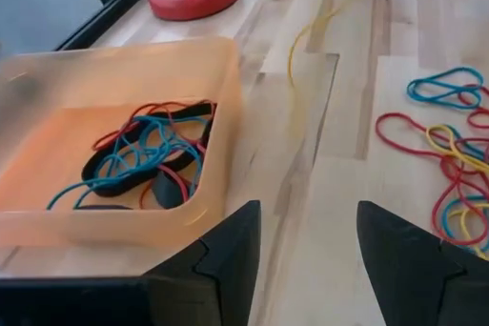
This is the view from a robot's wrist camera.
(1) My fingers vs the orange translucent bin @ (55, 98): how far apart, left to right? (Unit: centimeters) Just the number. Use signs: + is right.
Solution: -27
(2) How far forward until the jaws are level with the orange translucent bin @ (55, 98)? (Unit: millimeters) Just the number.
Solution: 253
